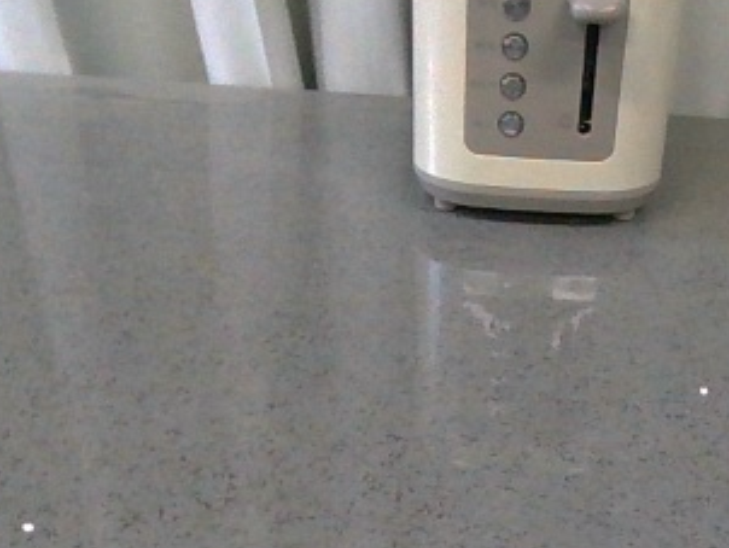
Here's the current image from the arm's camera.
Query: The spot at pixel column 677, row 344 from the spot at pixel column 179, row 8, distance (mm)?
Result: approx 562 millimeters
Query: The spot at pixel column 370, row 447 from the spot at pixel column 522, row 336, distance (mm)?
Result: approx 116 millimeters
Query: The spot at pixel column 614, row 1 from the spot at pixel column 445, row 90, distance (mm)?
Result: approx 105 millimeters
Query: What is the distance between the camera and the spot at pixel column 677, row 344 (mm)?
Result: The depth is 446 millimeters.
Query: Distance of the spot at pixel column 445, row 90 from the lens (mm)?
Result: Close to 555 millimeters.
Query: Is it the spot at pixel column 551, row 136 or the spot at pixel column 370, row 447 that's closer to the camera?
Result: It's the spot at pixel column 370, row 447.
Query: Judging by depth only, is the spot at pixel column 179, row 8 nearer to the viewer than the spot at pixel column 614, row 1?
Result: Nope
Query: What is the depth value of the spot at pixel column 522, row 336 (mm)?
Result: Looks like 459 millimeters.
